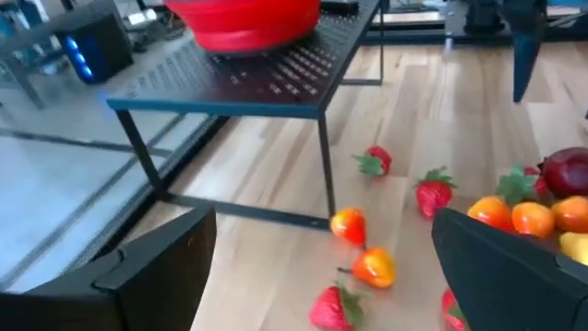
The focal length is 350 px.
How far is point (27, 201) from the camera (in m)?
1.88
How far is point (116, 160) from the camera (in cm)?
206.6
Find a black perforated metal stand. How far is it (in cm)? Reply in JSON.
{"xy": [278, 84], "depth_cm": 30.3}
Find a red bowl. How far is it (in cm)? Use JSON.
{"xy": [246, 23], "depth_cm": 32.4}
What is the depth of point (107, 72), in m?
3.15
